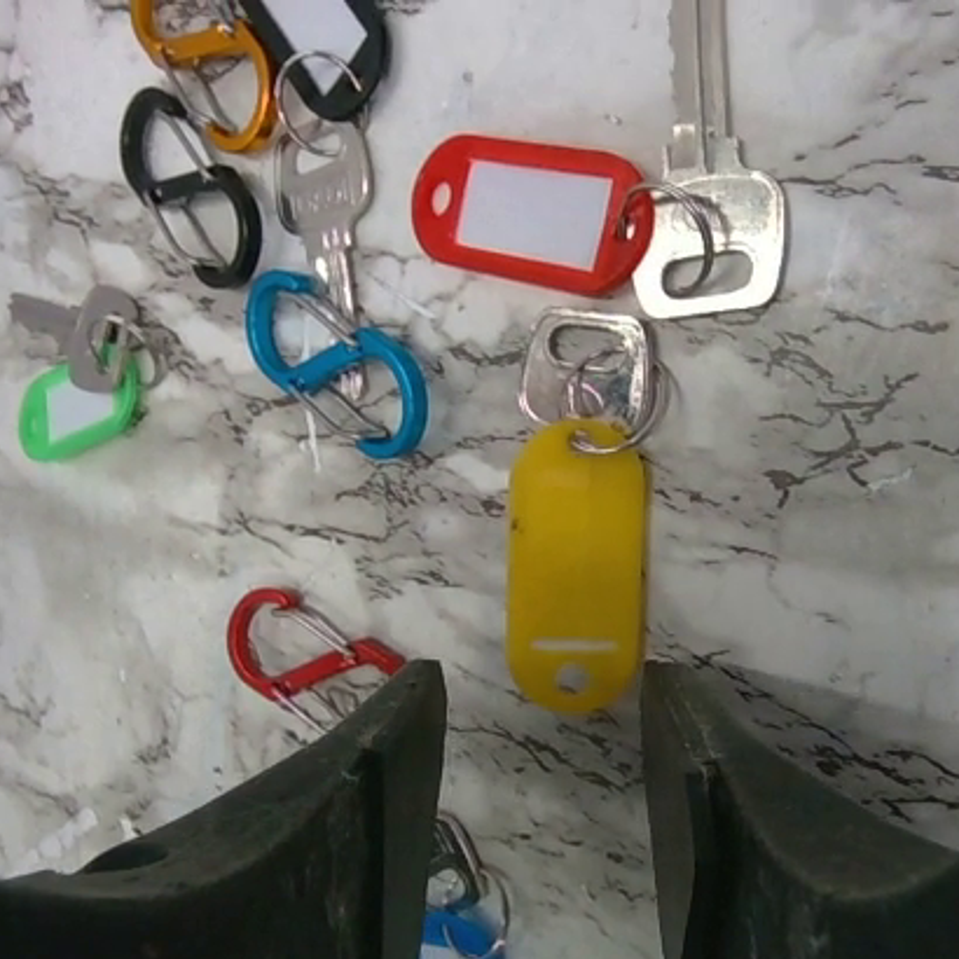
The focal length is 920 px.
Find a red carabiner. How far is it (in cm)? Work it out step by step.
Location: (349, 653)
Opposite edges: (279, 703), (328, 620)
Size in pixels = √((328 - 279)² + (703 - 620)²) = 96 px
Physical size ≈ 2.0 cm
Distance from the camera = focal length · physical size / size in pixels = 920 · 2.0 / 96 = 19.2 cm
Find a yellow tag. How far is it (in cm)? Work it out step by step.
Location: (576, 508)
Opposite edges: (573, 712), (581, 420)
Size in pixels = √((581 - 573)² + (712 - 420)²) = 292 px
Physical size ≈ 4.9 cm
Distance from the camera = focal length · physical size / size in pixels = 920 · 4.9 / 292 = 15.4 cm
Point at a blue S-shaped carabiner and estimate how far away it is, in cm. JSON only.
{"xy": [307, 375], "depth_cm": 17.9}
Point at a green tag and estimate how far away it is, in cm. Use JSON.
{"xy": [61, 419], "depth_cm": 22.6}
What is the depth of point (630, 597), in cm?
15.2
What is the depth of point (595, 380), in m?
0.152
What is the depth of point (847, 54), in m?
0.126
